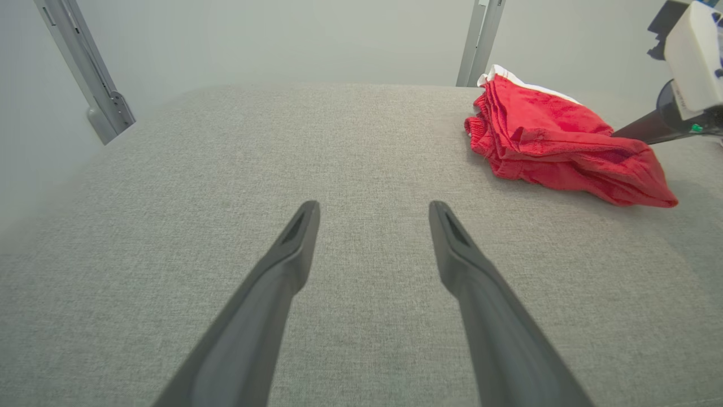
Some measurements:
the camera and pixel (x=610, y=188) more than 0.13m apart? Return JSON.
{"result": true}
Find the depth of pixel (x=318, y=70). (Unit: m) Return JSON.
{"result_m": 0.742}
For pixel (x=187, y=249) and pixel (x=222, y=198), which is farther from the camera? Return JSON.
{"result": "pixel (x=222, y=198)"}
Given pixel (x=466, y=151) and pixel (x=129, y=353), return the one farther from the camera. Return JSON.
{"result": "pixel (x=466, y=151)"}
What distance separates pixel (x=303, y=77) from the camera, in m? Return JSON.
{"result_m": 0.752}
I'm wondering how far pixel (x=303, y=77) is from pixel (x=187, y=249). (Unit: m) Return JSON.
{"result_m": 0.660}
